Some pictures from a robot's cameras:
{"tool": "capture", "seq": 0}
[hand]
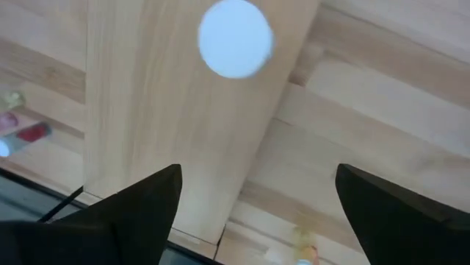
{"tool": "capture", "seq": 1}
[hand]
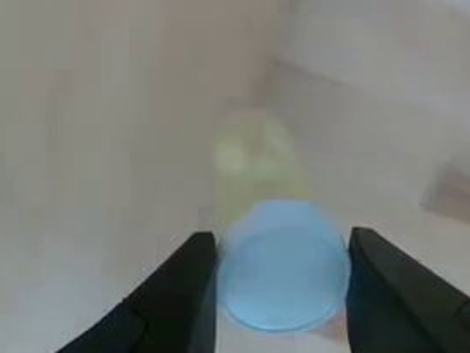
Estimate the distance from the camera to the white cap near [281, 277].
0.100 m

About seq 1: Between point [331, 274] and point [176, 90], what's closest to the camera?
Point [331, 274]

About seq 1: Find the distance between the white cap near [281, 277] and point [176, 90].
0.105 m

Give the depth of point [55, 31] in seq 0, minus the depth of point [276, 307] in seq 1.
0.179 m

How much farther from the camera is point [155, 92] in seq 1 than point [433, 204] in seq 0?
0.123 m

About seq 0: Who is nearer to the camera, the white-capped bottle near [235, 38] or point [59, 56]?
The white-capped bottle near [235, 38]

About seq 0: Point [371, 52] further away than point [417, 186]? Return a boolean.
False

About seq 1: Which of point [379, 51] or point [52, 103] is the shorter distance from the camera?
Point [52, 103]

